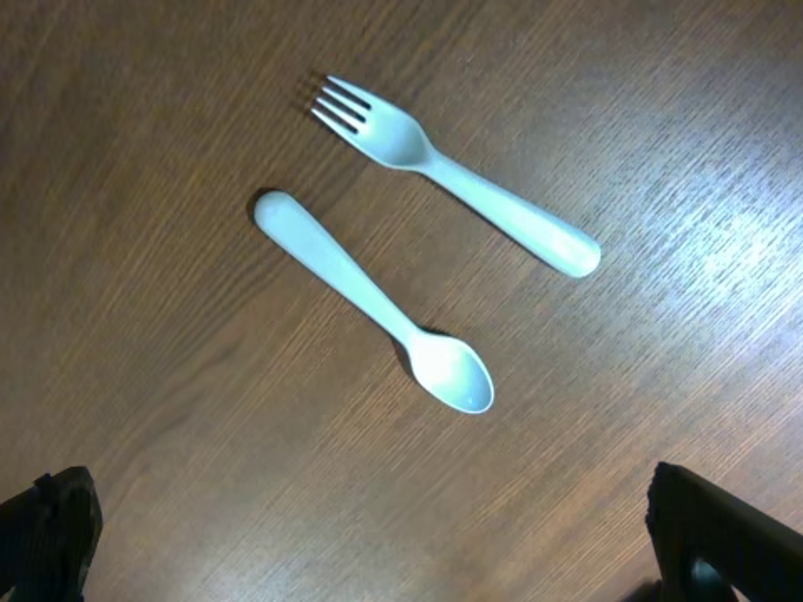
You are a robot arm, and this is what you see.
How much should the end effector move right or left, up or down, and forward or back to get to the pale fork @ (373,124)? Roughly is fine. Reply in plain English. In the end effector's own frame, reaching the pale fork takes a move of 5 mm to the right, 41 mm up and 189 mm forward.
